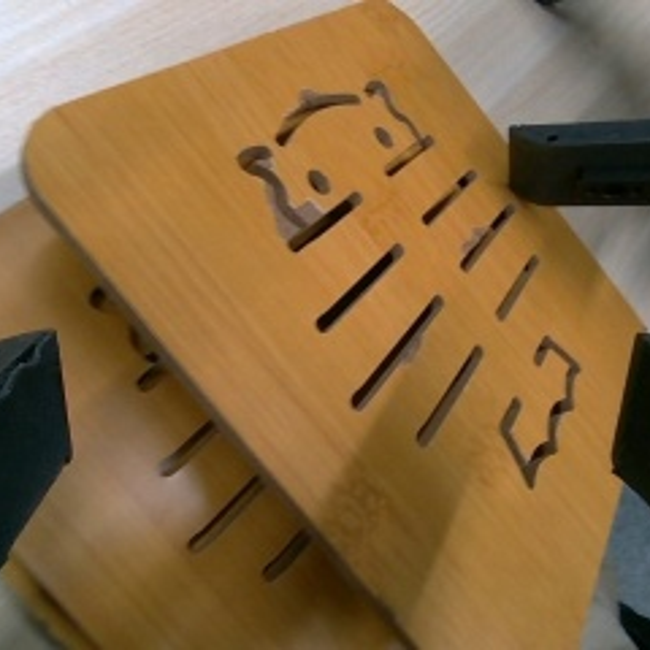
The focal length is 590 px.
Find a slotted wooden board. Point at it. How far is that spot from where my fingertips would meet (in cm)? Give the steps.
Where the fingertips would meet: at (337, 364), depth: about 11.4 cm
Slotted wooden board: at (385, 315), depth: about 12.5 cm
Forward = object depth - fingertip depth = 12.5 - 11.4 = 1.1 cm
Right of the fingertips: about 1.1 cm
Down from the fingertips: about -1.0 cm
Distance = sqrt(forward^2 + right^2 + down^2) = sqrt(1.1^2 + 1.1^2 + (-1.0)^2) = 1.8 cm
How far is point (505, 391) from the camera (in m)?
0.14
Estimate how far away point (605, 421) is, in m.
0.15
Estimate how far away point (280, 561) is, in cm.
11.8
